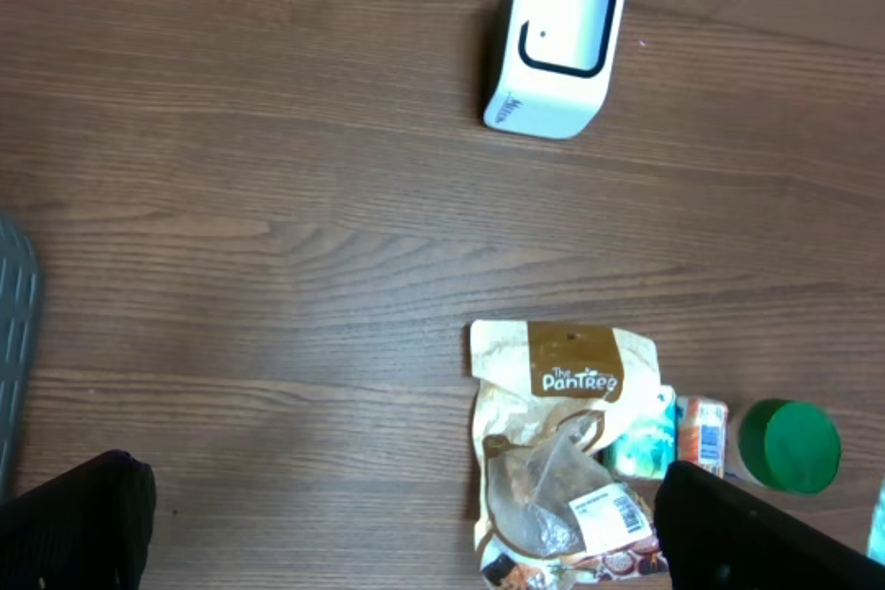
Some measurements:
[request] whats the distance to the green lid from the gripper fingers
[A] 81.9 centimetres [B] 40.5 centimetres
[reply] B
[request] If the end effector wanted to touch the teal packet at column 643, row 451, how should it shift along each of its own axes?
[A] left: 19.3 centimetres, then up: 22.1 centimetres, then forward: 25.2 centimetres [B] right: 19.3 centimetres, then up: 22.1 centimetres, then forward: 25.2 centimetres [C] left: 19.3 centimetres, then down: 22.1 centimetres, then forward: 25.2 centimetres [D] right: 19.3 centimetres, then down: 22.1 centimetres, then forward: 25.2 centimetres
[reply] D
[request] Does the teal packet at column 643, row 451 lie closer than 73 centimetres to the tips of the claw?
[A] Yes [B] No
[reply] A
